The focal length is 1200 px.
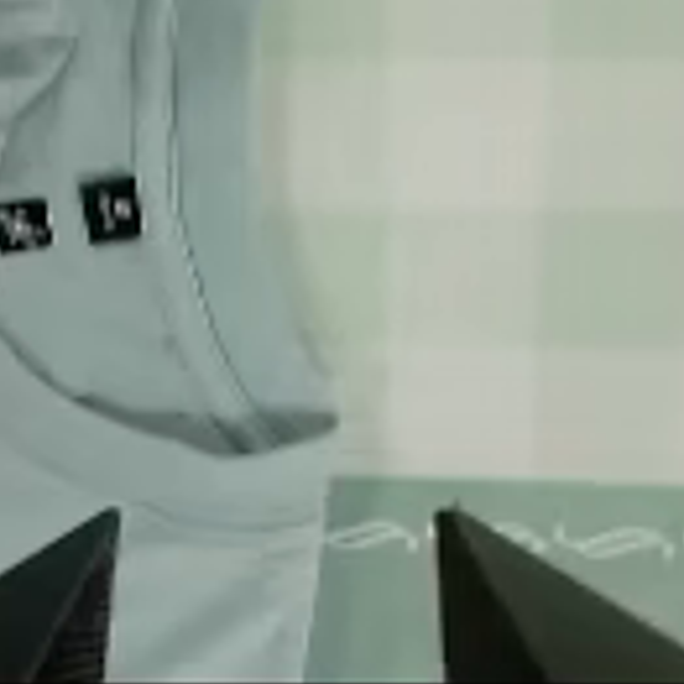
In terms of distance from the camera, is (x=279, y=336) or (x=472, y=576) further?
(x=279, y=336)

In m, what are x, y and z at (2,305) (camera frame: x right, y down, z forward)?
(-0.097, -0.010, 0.336)

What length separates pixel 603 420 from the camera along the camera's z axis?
1.123ft

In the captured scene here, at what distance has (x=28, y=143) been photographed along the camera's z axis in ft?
1.054

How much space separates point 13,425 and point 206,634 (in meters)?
0.088

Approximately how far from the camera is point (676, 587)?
358 millimetres

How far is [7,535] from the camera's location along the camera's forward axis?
1.183 ft

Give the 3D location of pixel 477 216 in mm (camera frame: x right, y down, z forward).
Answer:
(37, -34, 325)

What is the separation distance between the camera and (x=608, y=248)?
0.327 meters

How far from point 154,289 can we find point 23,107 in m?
0.061

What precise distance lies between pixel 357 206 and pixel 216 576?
0.122 meters

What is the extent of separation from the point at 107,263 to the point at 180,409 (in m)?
0.048

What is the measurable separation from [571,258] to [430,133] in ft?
0.169

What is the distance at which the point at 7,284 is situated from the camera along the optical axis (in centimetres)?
33.4

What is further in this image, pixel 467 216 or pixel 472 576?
pixel 467 216

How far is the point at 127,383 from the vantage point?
0.342 meters

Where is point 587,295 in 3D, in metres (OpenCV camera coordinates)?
(0.067, -0.013, 0.331)

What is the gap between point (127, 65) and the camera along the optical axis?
31.4 centimetres

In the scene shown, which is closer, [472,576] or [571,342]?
[472,576]

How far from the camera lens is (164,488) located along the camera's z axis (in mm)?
353

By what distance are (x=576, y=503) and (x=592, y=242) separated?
0.254ft
